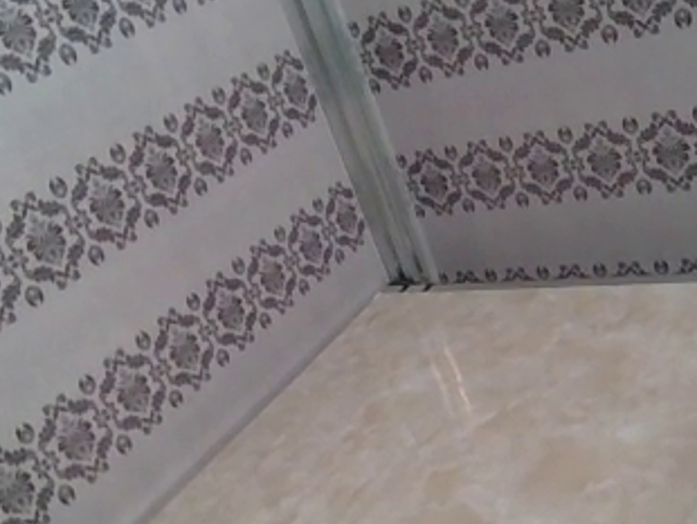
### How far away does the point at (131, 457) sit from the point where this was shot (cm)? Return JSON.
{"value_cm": 68.7}

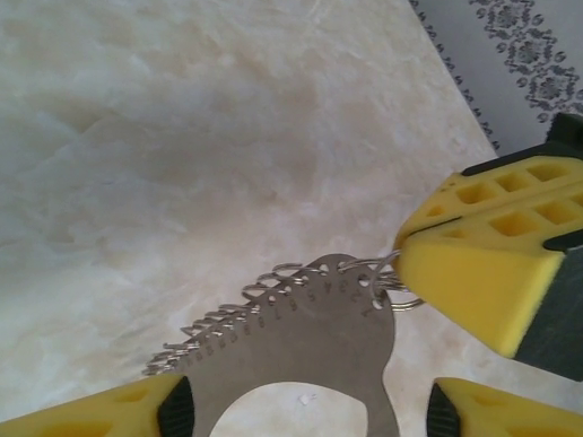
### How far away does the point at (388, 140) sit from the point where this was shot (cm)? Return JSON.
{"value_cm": 47.3}

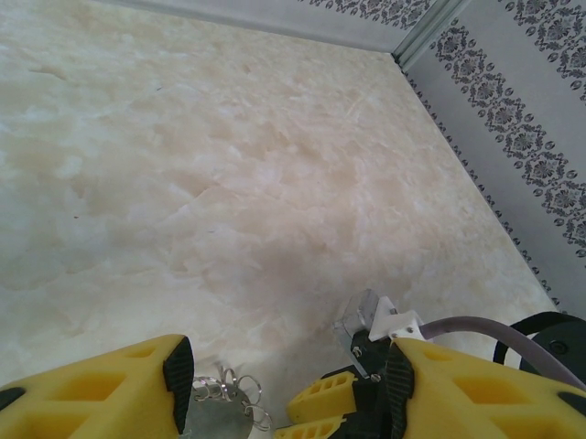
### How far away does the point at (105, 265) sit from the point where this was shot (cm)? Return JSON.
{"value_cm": 27.2}

